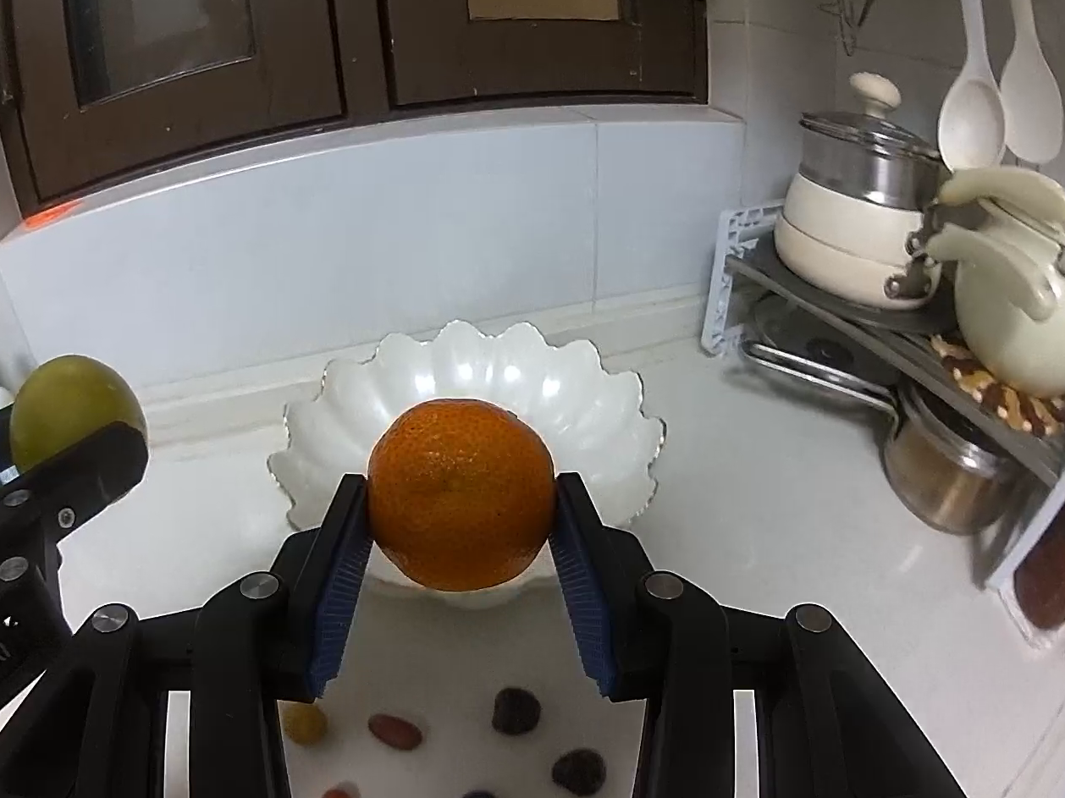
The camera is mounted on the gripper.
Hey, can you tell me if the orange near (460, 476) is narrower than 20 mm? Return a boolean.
false

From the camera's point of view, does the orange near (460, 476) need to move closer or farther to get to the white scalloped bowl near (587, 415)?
farther

